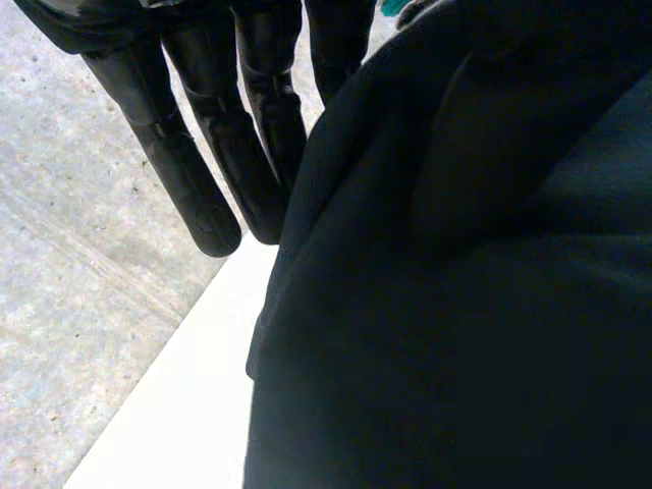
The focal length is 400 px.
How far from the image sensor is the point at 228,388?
0.930ft

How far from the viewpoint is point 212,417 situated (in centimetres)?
27.2

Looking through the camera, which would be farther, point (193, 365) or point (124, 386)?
point (124, 386)

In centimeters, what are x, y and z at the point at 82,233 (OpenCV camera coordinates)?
(-28.7, -1.7, 46.6)

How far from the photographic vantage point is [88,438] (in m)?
0.431

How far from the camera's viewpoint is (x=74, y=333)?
1.450 ft

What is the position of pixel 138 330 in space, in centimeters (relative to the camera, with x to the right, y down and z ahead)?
(-23.0, 10.1, 48.4)

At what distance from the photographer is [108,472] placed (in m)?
0.344

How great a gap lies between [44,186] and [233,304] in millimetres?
262

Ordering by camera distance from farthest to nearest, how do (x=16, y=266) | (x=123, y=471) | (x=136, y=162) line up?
(x=136, y=162)
(x=16, y=266)
(x=123, y=471)

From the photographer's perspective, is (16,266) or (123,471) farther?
(16,266)

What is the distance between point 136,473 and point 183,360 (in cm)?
11.9

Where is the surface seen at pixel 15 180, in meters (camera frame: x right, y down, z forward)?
(-0.342, -0.074, 0.435)

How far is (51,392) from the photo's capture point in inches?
16.49

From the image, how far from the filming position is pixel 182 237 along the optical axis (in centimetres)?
54.1

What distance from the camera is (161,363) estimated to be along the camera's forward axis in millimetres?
457

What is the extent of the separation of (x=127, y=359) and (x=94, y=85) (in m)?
0.347

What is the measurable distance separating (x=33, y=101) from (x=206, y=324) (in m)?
0.331

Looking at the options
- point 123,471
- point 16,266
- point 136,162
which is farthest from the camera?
point 136,162

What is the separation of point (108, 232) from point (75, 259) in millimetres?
48

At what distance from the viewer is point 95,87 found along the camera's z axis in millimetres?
506

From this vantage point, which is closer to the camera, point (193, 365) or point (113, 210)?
point (193, 365)

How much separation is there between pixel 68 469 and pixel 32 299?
0.183 m
